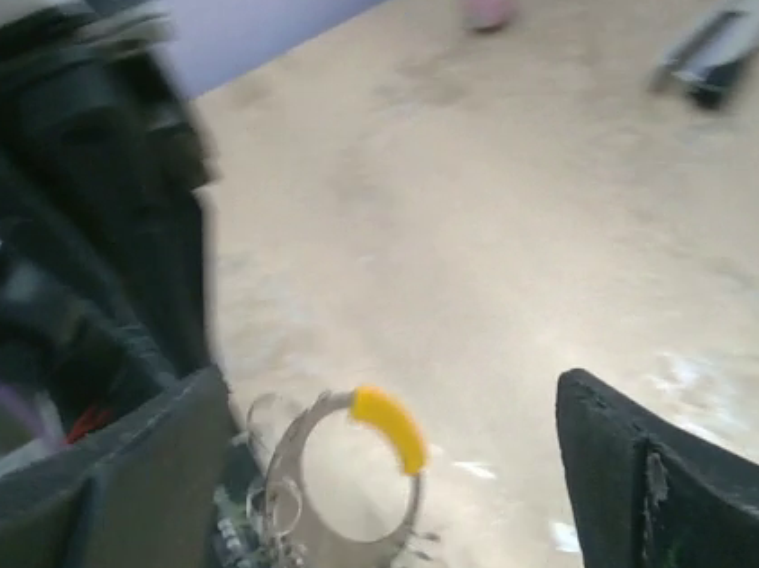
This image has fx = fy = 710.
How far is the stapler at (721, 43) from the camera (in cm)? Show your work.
Physical span ≈ 5.4 cm
Endpoints: (695, 26), (747, 60)
Span in the image = √((747 - 695)² + (60 - 26)²) = 62 px
Depth = focal length × physical span / span in the image = 710 × 5.4 / 62 = 61.8 cm
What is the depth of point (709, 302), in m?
0.489
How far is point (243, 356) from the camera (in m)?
0.534
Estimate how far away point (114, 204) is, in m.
0.192
